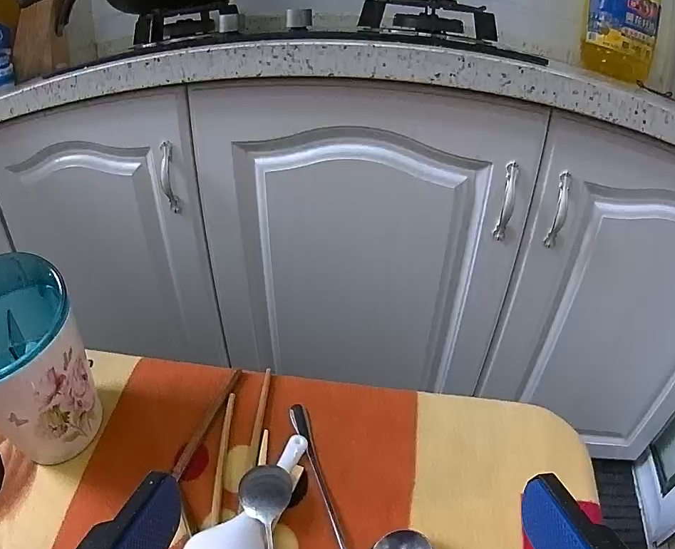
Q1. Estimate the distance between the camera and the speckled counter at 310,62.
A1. By my estimate, the speckled counter at 310,62 is 45.4 cm from the camera.

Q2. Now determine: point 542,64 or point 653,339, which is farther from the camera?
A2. Out of point 542,64 and point 653,339, the one further from the camera is point 653,339.

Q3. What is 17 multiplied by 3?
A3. Fifty-one (51)

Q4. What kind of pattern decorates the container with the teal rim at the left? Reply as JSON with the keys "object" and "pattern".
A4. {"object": "container with teal rim", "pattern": "pink flowers"}

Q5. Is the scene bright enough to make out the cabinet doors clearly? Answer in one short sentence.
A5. Yes, the lighting is bright enough to see the cabinet doors clearly.

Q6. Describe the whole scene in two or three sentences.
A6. This is a kitchen with grey cabinets beneath a counter that holds a gas stove and a bottle of yellow liquid. In front is a surface covered by an orange and yellow cloth, with chopsticks, spoons and a decorated container on it. Two blue-padded gripper fingers show at the bottom edge.

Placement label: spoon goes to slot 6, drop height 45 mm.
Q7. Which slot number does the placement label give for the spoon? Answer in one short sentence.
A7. The label says the spoon goes to slot 6.

